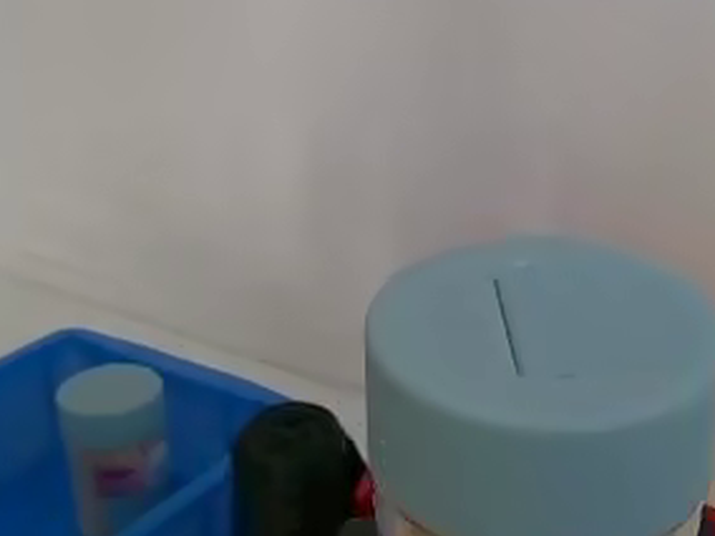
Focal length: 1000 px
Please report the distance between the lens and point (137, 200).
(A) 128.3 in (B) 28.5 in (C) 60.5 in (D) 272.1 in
(B)
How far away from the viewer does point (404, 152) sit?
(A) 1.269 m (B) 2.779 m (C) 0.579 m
(C)
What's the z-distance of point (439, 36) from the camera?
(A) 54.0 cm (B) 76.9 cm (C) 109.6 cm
(A)
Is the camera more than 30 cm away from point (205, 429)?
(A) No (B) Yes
(B)
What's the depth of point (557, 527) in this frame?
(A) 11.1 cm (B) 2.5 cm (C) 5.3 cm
(A)
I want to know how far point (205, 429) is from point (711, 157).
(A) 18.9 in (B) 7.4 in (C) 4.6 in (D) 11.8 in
(D)
